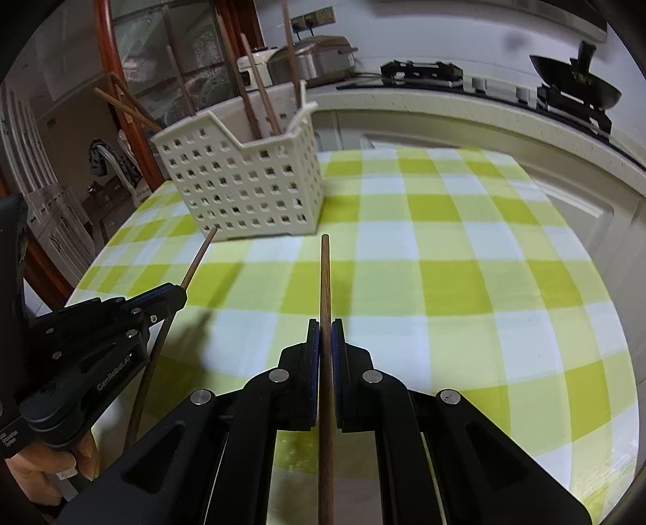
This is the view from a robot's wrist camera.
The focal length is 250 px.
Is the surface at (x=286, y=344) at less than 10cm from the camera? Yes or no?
no

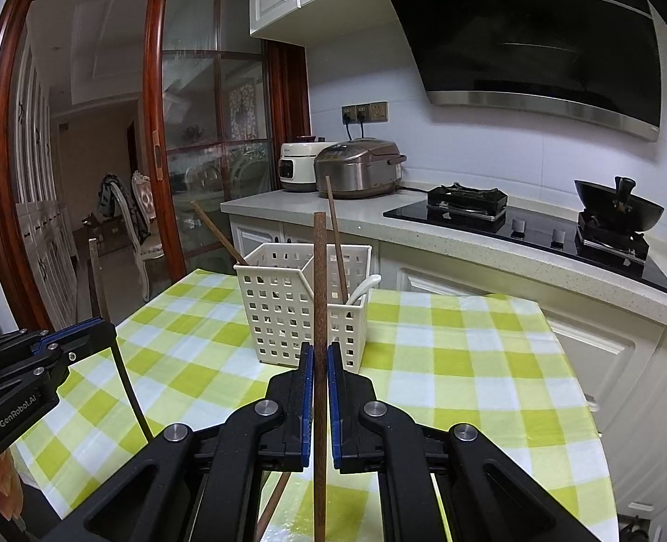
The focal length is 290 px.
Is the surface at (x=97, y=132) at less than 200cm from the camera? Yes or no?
no

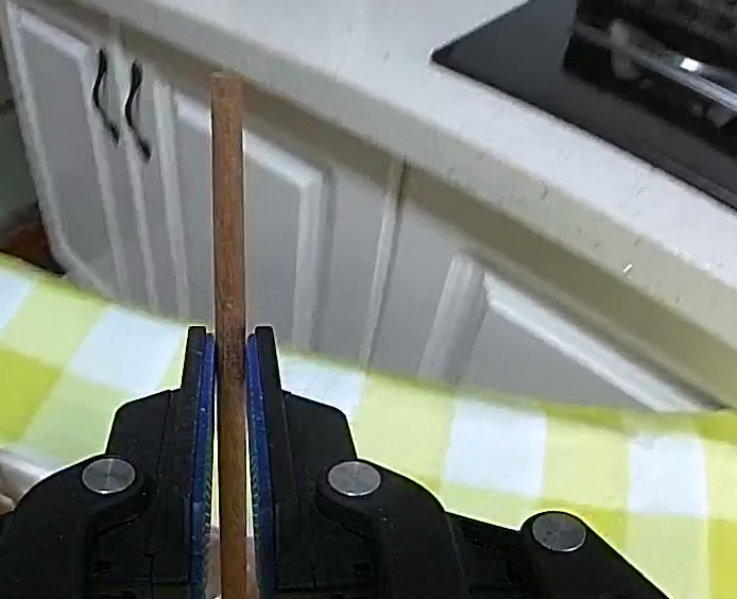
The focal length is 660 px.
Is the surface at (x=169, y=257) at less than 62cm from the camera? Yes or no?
no

